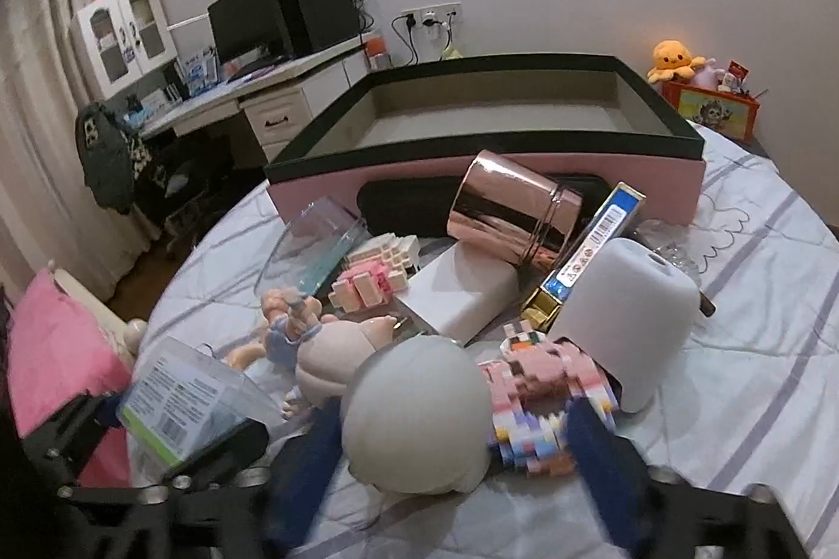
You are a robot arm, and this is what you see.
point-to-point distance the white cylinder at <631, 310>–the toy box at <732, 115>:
123.5 cm
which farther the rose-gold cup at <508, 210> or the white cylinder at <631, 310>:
the rose-gold cup
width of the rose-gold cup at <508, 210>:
5.1 cm
